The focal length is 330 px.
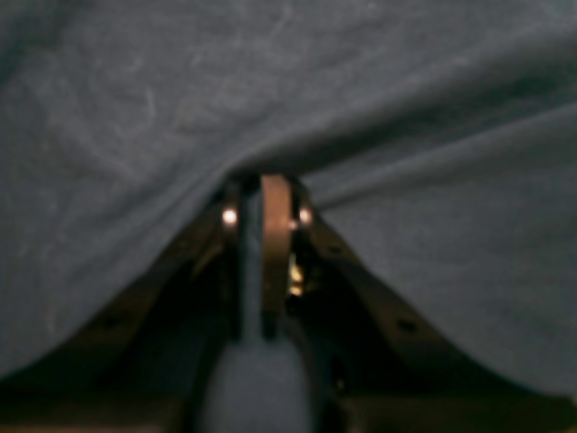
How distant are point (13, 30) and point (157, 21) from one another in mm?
62

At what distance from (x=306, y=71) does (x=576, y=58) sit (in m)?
0.092

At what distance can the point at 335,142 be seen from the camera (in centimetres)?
11.8

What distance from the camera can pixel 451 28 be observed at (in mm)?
124

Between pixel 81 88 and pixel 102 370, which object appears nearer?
pixel 102 370

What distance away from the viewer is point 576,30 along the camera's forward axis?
119 millimetres

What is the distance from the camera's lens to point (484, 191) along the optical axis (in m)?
0.122

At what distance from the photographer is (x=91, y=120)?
128 mm

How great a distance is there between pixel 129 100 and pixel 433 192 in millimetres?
122

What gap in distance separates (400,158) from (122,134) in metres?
0.107

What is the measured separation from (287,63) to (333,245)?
0.255 feet

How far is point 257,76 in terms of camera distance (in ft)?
0.416

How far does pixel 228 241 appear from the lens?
9.4 centimetres

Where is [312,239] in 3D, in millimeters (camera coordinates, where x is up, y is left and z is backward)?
(-6, -6, -90)

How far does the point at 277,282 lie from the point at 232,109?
6.8 centimetres

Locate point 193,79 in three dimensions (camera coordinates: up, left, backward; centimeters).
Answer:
(5.4, 3.8, -12.6)

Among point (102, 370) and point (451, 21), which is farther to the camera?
point (451, 21)

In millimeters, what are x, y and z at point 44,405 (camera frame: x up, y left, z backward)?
(-24, 31, -38)

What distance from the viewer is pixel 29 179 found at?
129 mm

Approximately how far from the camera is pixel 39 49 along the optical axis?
128mm

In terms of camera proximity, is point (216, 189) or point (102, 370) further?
point (216, 189)
